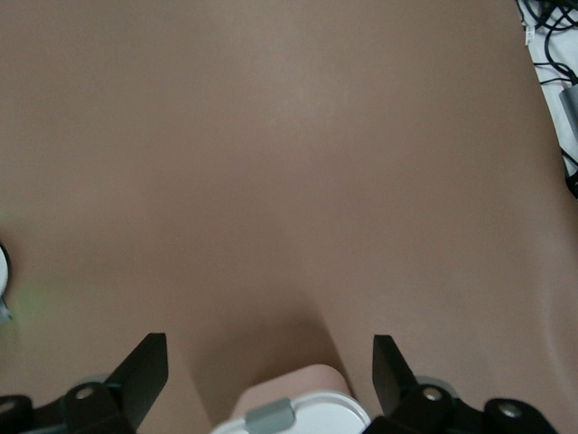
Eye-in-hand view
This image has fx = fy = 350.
L/R offset from the fingertips to the lid at (321,411) - 48 millimetres to the right
fingers to the lid at (321,411) forward along the gripper's pointing direction - 264 millimetres
